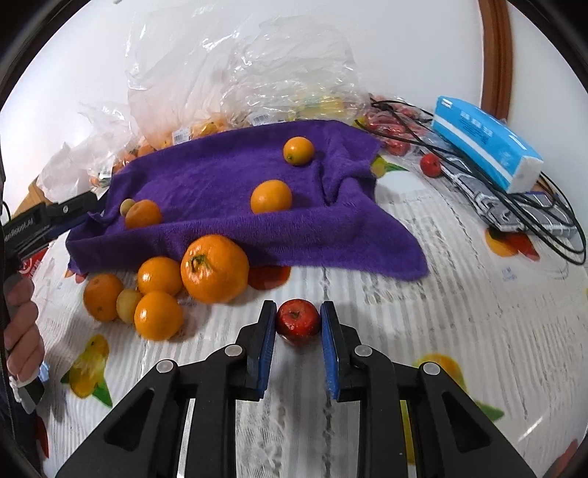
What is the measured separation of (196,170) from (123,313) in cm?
22.1

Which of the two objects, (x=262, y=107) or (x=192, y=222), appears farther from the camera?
(x=262, y=107)

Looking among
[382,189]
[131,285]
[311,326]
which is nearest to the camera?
[311,326]

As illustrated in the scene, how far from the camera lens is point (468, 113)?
18.1 cm

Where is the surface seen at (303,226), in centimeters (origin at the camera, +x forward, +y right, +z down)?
(13.2, 0.3, -1.4)

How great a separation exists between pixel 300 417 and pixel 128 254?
7.16 inches

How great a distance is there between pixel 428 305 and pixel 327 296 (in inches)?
2.60

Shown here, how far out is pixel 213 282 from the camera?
11.7 cm

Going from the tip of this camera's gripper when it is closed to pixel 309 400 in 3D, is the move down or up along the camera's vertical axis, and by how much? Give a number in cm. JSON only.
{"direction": "down", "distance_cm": 4.1}

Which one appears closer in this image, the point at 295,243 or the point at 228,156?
the point at 295,243

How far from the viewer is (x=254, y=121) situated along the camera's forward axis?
0.976 feet

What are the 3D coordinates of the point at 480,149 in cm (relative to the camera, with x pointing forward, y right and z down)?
(18.3, 21.6, -12.0)

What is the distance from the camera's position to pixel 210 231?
13.9 centimetres

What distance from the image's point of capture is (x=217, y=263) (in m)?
0.120

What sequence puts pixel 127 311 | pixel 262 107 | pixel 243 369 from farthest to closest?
pixel 262 107, pixel 127 311, pixel 243 369

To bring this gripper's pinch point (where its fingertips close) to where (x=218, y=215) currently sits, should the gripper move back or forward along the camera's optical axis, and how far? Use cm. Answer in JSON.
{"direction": "forward", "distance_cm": 6.9}

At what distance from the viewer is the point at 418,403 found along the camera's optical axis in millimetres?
54

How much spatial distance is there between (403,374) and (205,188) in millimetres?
253

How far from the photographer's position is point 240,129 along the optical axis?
276mm

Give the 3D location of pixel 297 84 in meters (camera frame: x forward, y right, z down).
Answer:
(0.236, -0.002, -0.215)

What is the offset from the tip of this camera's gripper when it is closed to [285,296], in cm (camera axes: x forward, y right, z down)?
(1.3, -0.9, -0.7)

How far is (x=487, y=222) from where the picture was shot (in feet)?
0.506

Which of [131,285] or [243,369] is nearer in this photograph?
[243,369]

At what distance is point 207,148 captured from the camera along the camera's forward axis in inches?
11.33

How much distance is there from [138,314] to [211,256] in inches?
2.50

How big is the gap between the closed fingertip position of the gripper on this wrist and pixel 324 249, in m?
0.043

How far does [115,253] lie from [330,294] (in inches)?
7.48
